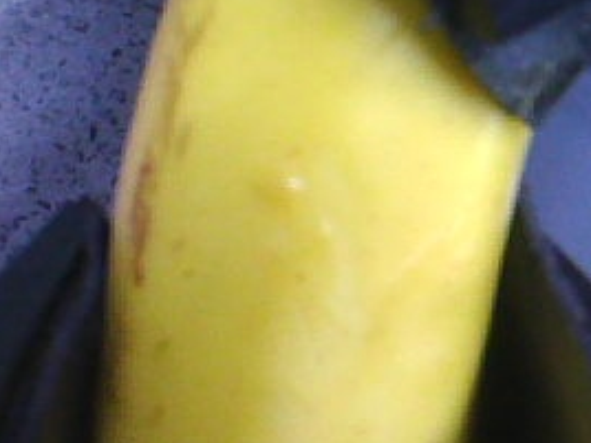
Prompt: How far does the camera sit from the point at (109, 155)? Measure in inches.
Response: 9.9 in.

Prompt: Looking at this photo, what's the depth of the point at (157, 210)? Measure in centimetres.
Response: 10.0 cm.

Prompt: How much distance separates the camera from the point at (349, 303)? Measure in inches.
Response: 3.7 in.

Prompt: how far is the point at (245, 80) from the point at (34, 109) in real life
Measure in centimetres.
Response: 16.5 cm.

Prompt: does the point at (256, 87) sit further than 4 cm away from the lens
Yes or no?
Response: Yes.

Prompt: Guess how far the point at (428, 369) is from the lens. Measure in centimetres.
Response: 9.9 cm.

